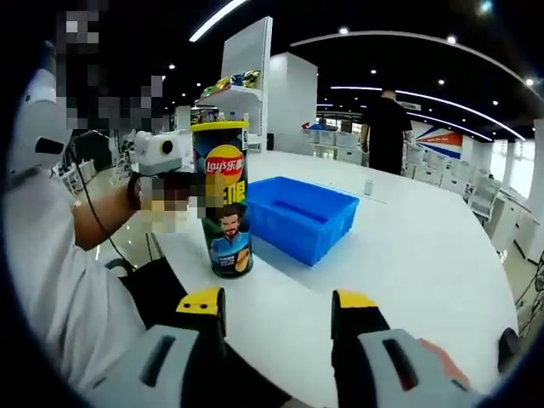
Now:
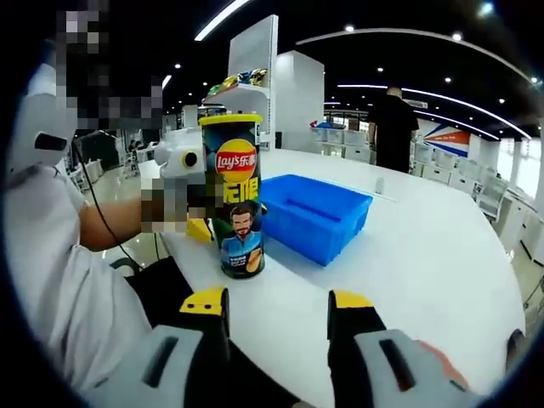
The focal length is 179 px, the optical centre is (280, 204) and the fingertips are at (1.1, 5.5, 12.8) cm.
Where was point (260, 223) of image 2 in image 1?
[248, 224]
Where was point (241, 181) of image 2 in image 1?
[229, 184]
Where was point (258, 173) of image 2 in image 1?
[245, 177]
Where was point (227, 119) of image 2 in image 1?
[215, 126]
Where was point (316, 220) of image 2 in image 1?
[303, 221]
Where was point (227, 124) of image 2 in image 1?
[216, 131]
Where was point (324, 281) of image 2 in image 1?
[311, 281]
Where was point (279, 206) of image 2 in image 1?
[267, 207]
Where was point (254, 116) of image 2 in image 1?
[242, 122]
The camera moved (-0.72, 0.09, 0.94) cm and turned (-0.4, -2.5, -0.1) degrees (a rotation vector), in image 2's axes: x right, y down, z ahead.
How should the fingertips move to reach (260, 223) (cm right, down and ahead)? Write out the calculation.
Same point in image 1: (248, 224)
Lens distortion: small
Corrected for the turn = (248, 224) rotated by (0.4, 2.5, 0.1) degrees = (256, 223)
Disparity in x = 256 - 260 = -4 px, too small to triangulate
Estimated depth ≈ 22.2 cm
Right of the camera = (x - centre x) * depth / focal length = (260 - 280) * 22.2 / 179 = -2.5 cm
Down from the camera = (y - centre y) * depth / focal length = (223 - 204) * 22.2 / 179 = 2.4 cm
Offset = (right, down, depth) - fingertips = (-2.5, 2.4, 22.2) - (1.1, 5.5, 12.8) = (-3.6, -3.1, 9.4) cm
Would closing now pinch that exact spot? no
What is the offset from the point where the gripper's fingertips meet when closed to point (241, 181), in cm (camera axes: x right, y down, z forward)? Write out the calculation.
Same point in image 1: (229, 184)
Lens distortion: small
Corrected for the turn = (229, 184) rotated by (0.4, 2.5, 0.1) degrees = (237, 183)
Disparity in x = 237 - 241 = -4 px, too small to triangulate
Estimated depth ≈ 17.9 cm
Right of the camera = (x - centre x) * depth / focal length = (241 - 280) * 17.9 / 179 = -3.9 cm
Down from the camera = (y - centre y) * depth / focal length = (181 - 204) * 17.9 / 179 = -2.3 cm
Offset = (right, down, depth) - fingertips = (-3.9, -2.3, 17.9) - (1.1, 5.5, 12.8) = (-5.0, -7.8, 5.1) cm
Would closing now pinch that exact spot? no
